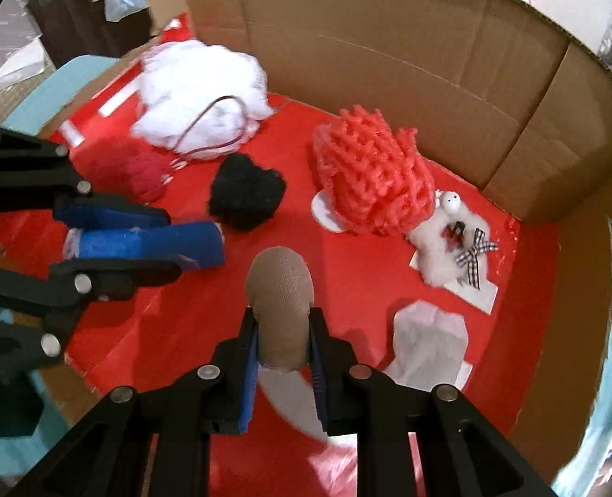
Behind the spot at x=368, y=464, at a greater camera distance, sits the spot at x=222, y=65, by 10 cm.
The white fluffy toy at x=449, y=245 and the spot at x=286, y=405 sit about 13 cm from each other.
The spot at x=340, y=93 appears at a camera distance of 19 cm.
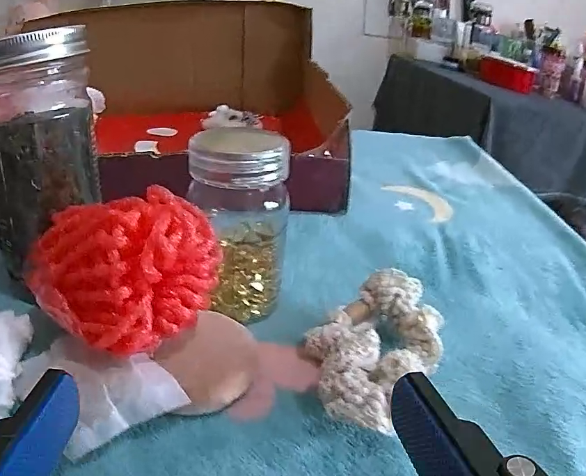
Behind the orange yarn at x=125, y=275, at a greater camera distance, sits the spot at x=248, y=133, by 5 cm.
The spot at x=469, y=413 and the orange yarn at x=125, y=275 sit about 14 cm from each other.
The spot at x=463, y=296 appears at a camera distance of 22 cm.
